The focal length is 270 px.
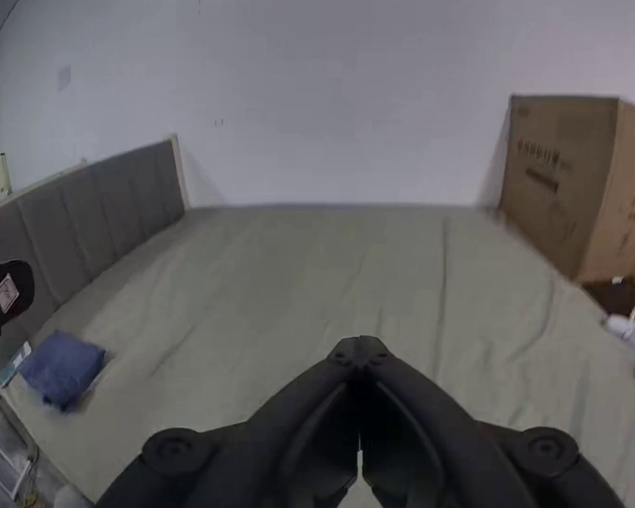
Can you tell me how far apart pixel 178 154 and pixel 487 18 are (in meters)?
1.489

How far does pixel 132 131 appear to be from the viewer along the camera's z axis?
3.777 feet

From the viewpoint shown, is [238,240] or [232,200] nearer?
[238,240]

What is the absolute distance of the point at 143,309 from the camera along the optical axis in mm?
589

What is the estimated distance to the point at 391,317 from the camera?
0.513 m

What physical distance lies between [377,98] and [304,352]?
0.908m

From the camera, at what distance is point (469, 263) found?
0.637m

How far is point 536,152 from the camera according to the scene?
64.7 cm

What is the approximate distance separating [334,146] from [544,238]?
2.795 ft

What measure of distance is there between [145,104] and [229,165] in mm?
610

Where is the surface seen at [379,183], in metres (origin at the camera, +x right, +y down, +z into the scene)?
(0.254, -0.290, 1.056)

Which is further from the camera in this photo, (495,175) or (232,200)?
(232,200)

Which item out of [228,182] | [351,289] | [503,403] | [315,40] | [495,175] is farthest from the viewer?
[228,182]

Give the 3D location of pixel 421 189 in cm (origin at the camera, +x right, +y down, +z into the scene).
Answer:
(42.8, -26.8, 103.1)

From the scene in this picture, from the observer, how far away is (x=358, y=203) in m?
1.114

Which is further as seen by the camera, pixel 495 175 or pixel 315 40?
pixel 495 175

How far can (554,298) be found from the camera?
460 mm

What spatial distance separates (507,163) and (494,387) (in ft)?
3.114

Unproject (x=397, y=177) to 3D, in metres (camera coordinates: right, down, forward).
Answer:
(0.324, -0.313, 1.029)

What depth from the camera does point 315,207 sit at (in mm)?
1099

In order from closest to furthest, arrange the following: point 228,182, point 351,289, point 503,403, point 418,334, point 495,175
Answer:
point 503,403
point 418,334
point 351,289
point 495,175
point 228,182

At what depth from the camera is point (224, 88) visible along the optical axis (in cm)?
97.7

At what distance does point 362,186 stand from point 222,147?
65.9cm
